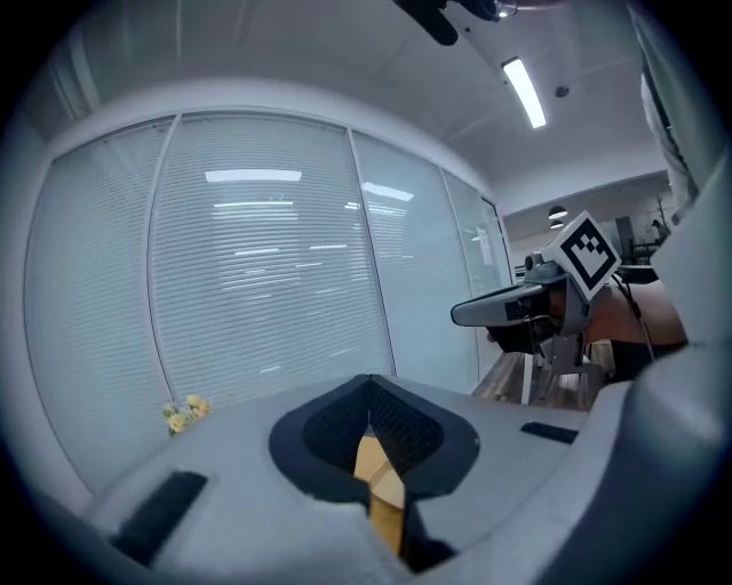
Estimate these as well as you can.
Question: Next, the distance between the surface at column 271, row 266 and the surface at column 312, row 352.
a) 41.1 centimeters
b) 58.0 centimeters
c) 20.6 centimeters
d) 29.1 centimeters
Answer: a) 41.1 centimeters

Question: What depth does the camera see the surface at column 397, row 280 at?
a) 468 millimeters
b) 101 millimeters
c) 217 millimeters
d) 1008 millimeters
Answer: d) 1008 millimeters

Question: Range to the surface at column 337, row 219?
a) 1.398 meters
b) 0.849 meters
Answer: b) 0.849 meters

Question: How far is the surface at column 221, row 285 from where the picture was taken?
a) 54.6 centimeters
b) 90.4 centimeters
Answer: a) 54.6 centimeters

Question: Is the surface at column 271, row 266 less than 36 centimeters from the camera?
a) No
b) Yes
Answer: a) No

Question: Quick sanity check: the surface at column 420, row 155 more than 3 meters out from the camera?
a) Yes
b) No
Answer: b) No

